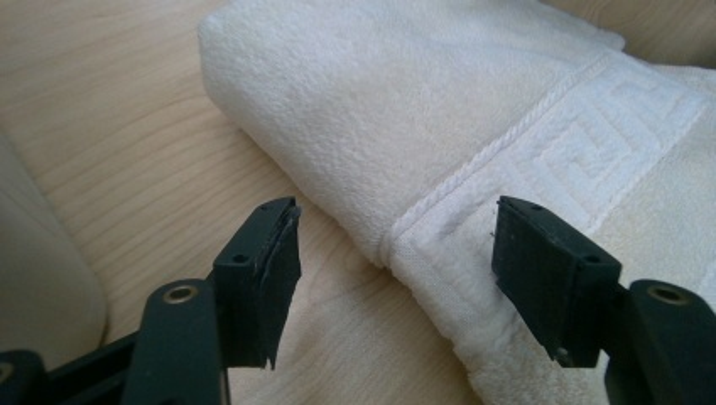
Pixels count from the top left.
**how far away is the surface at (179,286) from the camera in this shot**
Approximately 0.066 meters.

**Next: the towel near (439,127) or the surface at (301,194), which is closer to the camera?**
Looks like the towel near (439,127).

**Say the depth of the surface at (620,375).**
Roughly 0.064 meters from the viewpoint.

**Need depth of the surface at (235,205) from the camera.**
Depth: 0.165 meters.

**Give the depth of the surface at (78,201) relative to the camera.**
Somewhere near 0.160 meters.

